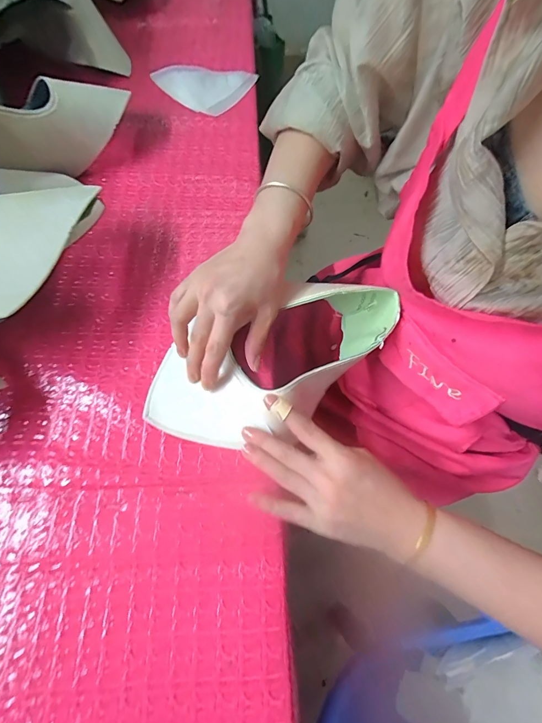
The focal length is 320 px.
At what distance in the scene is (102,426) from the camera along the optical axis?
0.932 ft

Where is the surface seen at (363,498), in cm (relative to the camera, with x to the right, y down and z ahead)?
(6.8, 10.1, 23.5)

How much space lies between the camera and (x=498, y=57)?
0.524 ft

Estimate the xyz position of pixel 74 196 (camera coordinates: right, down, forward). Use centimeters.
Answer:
(-17.5, -14.7, 28.9)

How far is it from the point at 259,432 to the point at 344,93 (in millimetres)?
304

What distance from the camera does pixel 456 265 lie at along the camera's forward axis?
216mm

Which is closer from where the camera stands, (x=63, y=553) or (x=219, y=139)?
(x=63, y=553)

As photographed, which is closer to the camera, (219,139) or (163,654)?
(163,654)

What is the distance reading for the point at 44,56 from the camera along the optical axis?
18.15 inches

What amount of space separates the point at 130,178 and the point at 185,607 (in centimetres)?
44.5

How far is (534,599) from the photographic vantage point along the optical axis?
0.684ft

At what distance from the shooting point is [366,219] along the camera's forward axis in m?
1.35

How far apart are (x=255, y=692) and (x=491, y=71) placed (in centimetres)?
39.8

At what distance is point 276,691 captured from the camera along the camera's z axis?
221 mm

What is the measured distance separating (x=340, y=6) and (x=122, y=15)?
1.360ft

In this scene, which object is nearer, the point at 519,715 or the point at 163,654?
the point at 163,654

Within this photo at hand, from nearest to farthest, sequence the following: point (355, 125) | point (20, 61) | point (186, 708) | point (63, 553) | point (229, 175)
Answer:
point (186, 708) < point (63, 553) < point (355, 125) < point (229, 175) < point (20, 61)

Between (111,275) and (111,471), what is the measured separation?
0.20 metres

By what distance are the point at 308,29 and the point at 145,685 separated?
194.8cm

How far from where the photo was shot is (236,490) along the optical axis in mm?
267

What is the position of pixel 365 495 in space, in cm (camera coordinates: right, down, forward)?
(6.9, 9.8, 23.5)

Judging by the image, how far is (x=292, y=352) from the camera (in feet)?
1.43

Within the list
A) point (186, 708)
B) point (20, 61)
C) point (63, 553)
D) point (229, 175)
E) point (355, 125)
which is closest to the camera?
point (186, 708)
